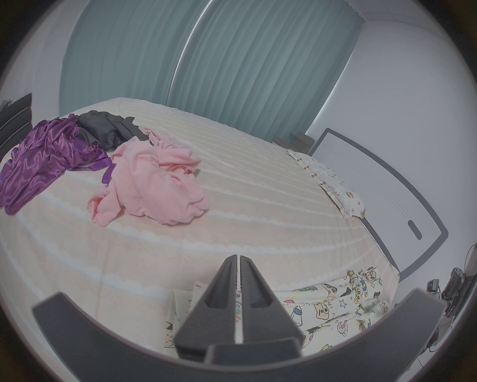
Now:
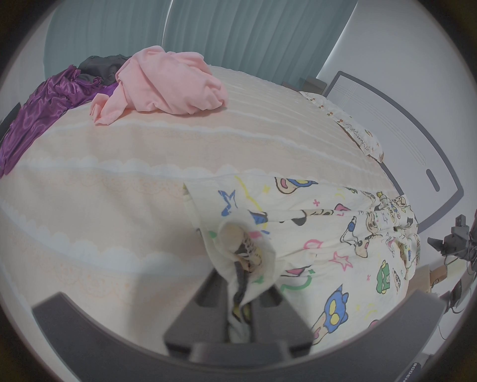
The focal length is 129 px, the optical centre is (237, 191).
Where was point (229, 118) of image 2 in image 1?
[208, 225]
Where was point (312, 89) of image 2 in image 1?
[300, 145]
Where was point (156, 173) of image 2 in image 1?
[149, 295]
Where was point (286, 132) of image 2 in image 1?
[259, 232]
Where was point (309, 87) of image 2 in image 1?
[297, 142]
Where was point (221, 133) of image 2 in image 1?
[198, 250]
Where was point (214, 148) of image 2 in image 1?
[190, 271]
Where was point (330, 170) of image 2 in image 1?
[293, 269]
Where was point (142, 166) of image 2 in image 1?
[138, 286]
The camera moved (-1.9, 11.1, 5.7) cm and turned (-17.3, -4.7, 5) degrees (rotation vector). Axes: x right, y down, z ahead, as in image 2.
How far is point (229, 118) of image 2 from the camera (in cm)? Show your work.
Same point in image 1: (208, 225)
Lens distortion: too large to triangulate
Estimated depth ≈ 18.7 cm
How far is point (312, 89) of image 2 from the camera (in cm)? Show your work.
Same point in image 1: (300, 145)
Lens distortion: too large to triangulate
Estimated depth ≈ 107.6 cm
